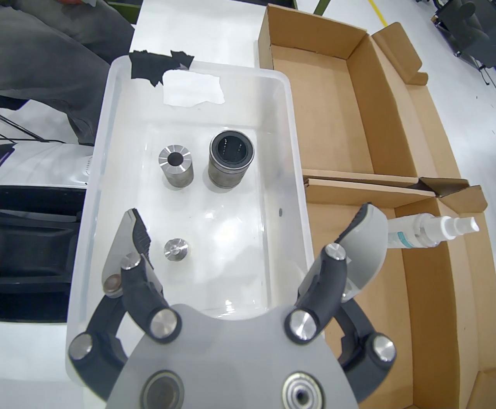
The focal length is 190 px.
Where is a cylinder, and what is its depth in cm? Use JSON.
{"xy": [174, 159], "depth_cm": 22.5}
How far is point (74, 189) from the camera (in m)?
0.450
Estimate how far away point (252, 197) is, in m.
0.277
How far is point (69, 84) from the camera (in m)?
0.372
